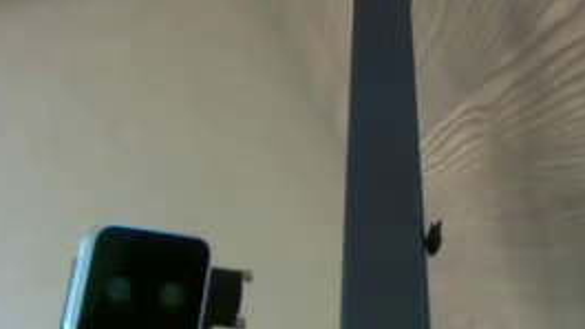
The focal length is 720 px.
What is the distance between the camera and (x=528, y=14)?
289mm

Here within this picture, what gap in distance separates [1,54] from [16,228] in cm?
21.0

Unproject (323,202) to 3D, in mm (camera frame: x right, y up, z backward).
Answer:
(41, -46, -902)

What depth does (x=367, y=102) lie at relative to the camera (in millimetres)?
93

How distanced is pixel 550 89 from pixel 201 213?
25.42 inches

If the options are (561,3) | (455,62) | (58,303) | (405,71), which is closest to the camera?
(405,71)

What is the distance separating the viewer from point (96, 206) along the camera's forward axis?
0.902 metres

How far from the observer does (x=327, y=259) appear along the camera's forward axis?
892 millimetres

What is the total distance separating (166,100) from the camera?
36.09 inches

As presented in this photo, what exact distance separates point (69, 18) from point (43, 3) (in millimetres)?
36

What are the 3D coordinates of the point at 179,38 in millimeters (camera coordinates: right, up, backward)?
(-137, 159, -926)

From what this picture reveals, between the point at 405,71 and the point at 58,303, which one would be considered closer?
the point at 405,71

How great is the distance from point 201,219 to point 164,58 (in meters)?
0.206

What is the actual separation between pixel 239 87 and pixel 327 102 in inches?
4.82

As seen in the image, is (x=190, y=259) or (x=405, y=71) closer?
(x=405, y=71)

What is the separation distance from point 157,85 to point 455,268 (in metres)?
0.466

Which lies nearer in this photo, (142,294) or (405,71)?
(405,71)

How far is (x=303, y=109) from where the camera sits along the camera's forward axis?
0.918 metres

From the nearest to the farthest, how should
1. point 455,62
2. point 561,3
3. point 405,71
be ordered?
point 405,71
point 561,3
point 455,62

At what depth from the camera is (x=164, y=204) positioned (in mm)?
902

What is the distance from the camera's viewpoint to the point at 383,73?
0.096m

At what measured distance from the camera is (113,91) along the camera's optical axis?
916mm

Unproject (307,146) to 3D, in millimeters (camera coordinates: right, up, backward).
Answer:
(22, 23, -912)
